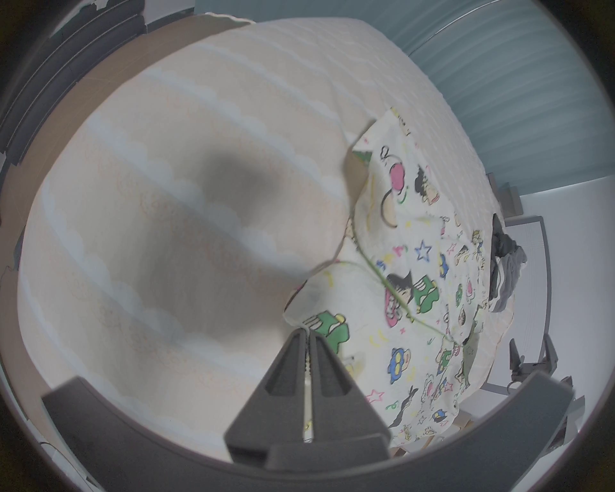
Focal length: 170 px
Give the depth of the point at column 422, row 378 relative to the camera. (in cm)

Around 16.8 centimetres.

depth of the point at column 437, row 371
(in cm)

Around 19.5 centimetres.

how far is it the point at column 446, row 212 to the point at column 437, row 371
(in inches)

Around 10.6 inches.

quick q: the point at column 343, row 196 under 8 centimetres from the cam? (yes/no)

No.

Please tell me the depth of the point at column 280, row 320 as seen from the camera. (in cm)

Around 10.7 centimetres.

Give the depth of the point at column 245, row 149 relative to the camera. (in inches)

Around 4.3 inches.

